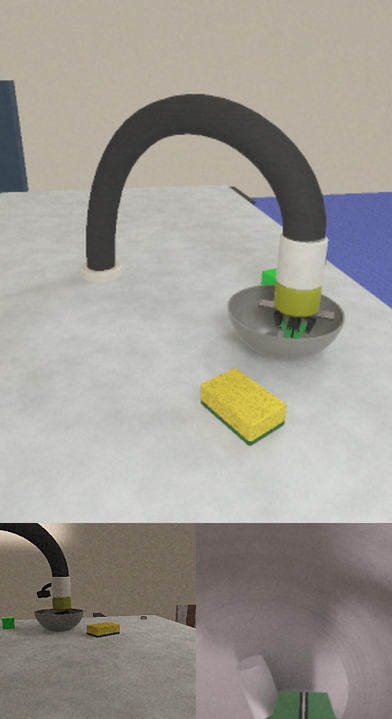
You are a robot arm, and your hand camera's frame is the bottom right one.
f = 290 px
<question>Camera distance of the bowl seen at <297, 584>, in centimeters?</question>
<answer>10.7cm</answer>
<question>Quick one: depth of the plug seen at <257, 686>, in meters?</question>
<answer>0.114m</answer>
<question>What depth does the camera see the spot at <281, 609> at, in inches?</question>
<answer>4.5in</answer>
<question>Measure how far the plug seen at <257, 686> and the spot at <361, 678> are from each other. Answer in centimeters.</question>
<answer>4.5cm</answer>
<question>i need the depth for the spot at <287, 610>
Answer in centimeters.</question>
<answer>11.5cm</answer>
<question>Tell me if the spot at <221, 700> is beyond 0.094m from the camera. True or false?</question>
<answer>True</answer>
